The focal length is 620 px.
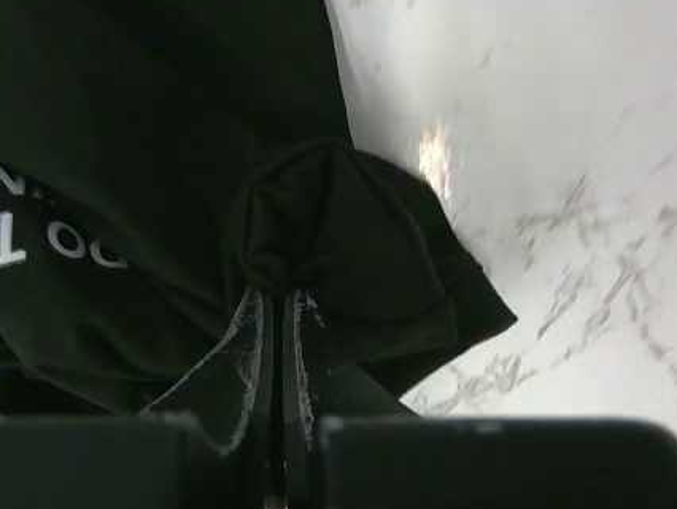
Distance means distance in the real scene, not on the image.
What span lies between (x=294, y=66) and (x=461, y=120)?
0.054 meters

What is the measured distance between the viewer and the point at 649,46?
184mm

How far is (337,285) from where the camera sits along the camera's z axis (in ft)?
0.540

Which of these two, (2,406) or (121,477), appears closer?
(121,477)

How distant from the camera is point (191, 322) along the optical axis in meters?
0.164

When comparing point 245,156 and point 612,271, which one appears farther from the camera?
point 612,271

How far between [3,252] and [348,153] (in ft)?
0.301

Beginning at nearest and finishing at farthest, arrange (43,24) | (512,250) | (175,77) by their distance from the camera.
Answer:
(43,24)
(175,77)
(512,250)

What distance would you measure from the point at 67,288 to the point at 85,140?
0.038 metres

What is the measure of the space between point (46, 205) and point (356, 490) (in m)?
0.141

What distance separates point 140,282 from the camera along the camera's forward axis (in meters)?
0.160

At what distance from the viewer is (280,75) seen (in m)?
0.186

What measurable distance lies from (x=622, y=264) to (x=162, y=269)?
0.466 feet

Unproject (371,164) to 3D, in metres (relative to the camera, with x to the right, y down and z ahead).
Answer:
(0.010, -0.027, 0.188)

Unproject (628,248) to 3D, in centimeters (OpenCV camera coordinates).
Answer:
(9.1, -0.2, 20.2)

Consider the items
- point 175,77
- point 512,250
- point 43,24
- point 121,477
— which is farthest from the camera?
point 512,250

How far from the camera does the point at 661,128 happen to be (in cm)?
19.1

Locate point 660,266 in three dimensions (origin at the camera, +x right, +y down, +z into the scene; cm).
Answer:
(10.1, 0.3, 20.3)

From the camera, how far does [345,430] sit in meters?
0.035

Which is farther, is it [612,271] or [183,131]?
[612,271]

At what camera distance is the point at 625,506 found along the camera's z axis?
33 millimetres

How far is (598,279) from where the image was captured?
205 millimetres

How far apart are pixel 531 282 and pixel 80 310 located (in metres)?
0.138
